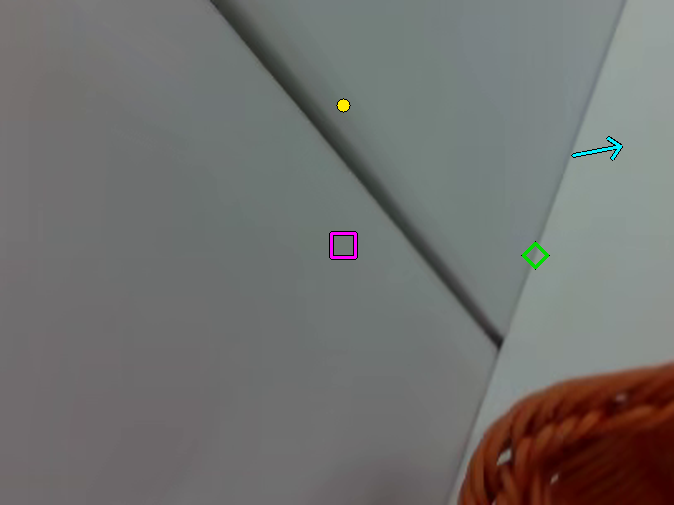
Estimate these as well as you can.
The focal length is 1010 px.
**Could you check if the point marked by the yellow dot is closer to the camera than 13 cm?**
no

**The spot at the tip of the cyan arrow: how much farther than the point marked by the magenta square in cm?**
12.0

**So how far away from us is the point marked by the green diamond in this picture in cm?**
37.3

